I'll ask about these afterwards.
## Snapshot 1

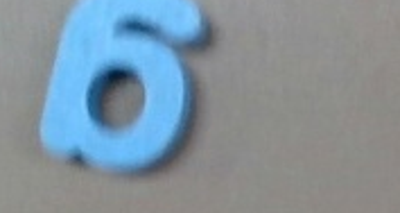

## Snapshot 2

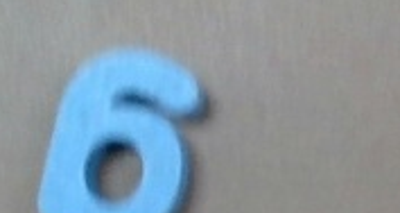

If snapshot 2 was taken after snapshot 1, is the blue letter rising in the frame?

no

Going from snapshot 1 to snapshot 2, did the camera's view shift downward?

no

